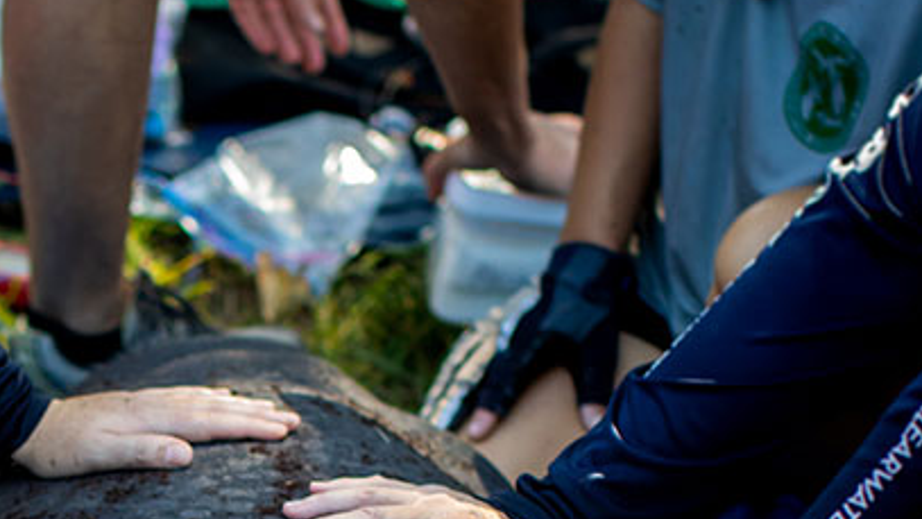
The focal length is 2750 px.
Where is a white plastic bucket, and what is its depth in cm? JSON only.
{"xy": [488, 243], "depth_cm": 253.6}
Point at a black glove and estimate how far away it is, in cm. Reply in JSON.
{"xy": [562, 332], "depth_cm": 226.3}
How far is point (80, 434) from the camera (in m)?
1.920
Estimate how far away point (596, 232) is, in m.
2.338
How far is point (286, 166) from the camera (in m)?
2.726
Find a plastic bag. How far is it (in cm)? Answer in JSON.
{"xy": [297, 191], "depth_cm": 271.3}
